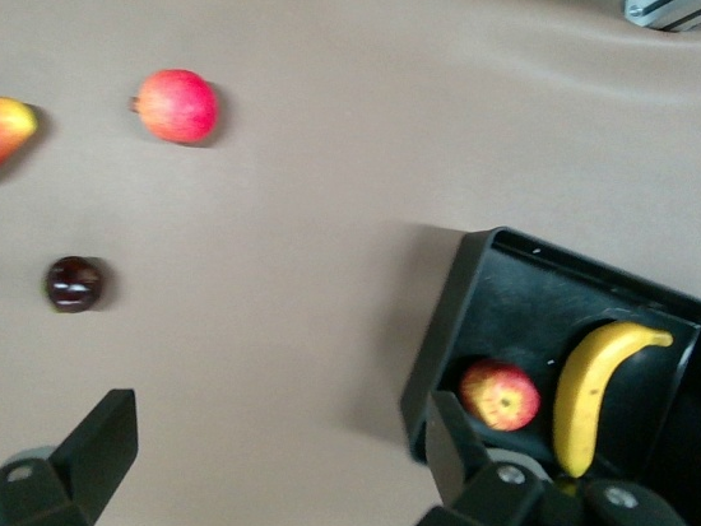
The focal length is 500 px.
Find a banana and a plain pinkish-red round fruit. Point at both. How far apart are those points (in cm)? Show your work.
Banana: pixel (609, 344), depth ≈ 53.0 cm
Plain pinkish-red round fruit: pixel (176, 103), depth ≈ 48.0 cm
Gap across the image ≈ 51.7 cm
Depth gap = 53.0 - 48.0 = 5.0 cm
Straight-line distance = sqrt(gap across the image^2 + depth gap^2) = sqrt(51.7^2 + 5.0^2) = 51.9 cm
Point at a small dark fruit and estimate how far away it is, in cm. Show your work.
Pixel: (74, 280)
Opposite edges: (45, 284), (102, 284)
Span in the image = 102 - 45 = 57 px
Real span ≈ 5.7 cm
Depth = focal length * real span / span in the image = 500 * 5.7 / 57 = 50.0 cm
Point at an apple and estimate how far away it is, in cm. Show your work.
Pixel: (496, 392)
Opposite edges: (481, 419), (518, 367)
Span in the image = sqrt((518 - 481)^2 + (419 - 367)^2) = 64 px
Real span ≈ 6.7 cm
Depth = focal length * real span / span in the image = 500 * 6.7 / 64 = 52.3 cm
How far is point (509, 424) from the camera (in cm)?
50.6
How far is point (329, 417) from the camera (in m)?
0.572
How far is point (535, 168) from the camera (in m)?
0.561
